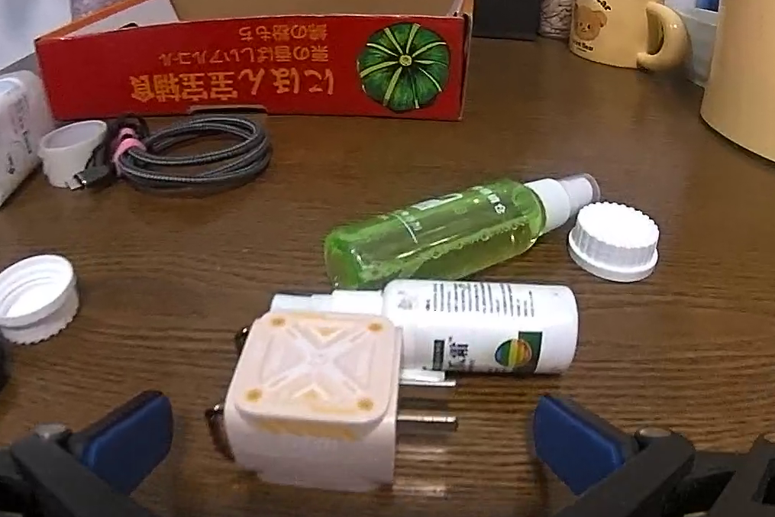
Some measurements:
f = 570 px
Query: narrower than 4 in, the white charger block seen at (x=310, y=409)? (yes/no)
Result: Yes
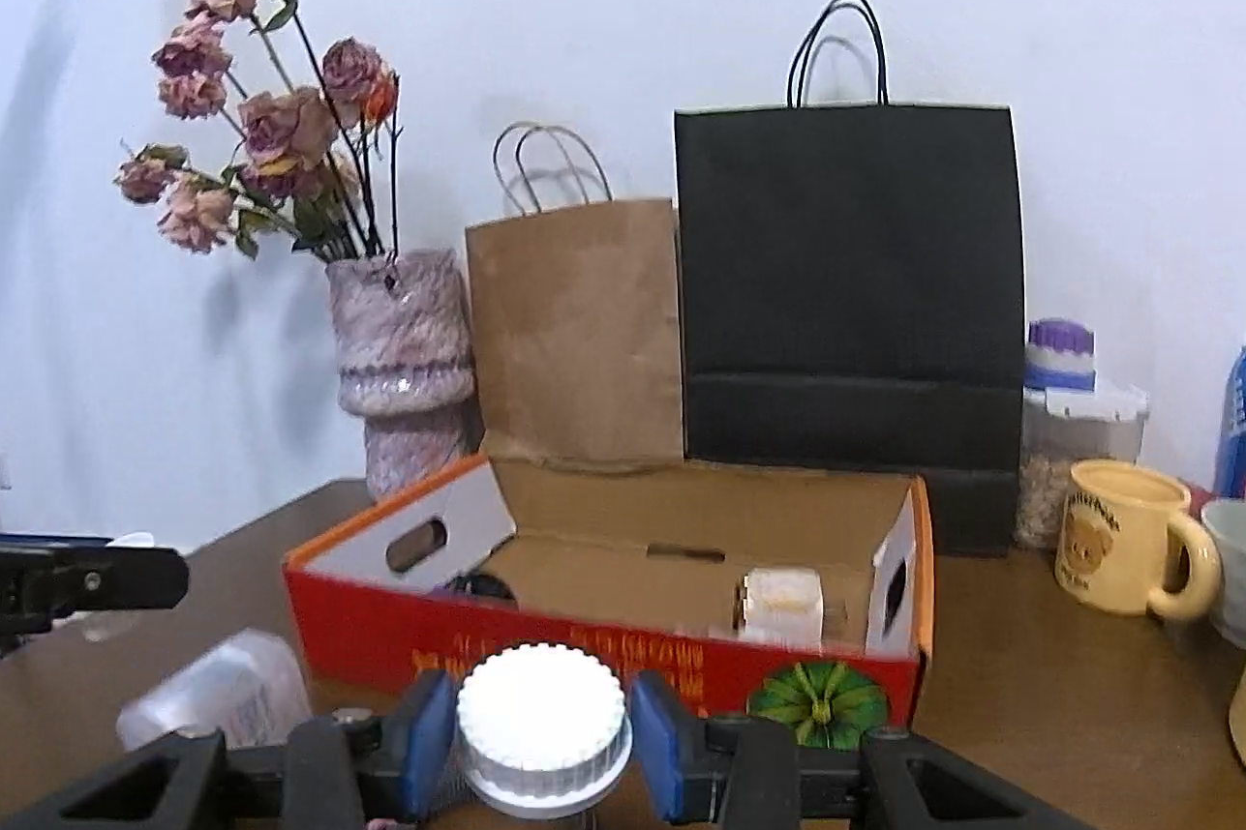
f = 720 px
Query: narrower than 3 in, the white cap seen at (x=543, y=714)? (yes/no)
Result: Yes
